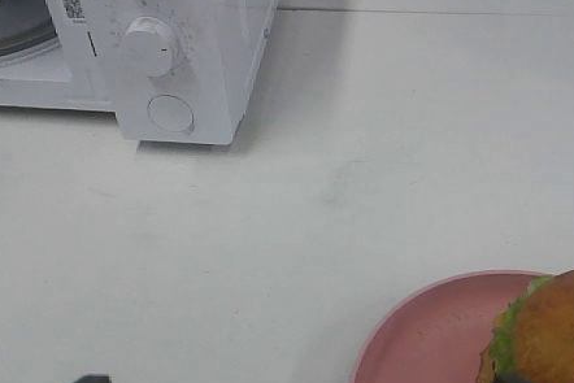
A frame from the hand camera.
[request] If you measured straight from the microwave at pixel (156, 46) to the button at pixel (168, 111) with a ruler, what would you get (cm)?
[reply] Looks like 6.9cm.
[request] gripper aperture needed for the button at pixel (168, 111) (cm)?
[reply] It's about 3.6cm across.
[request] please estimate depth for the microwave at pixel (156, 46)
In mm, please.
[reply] Around 447mm.
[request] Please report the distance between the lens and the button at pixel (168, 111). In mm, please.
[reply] The button at pixel (168, 111) sits about 508mm away.
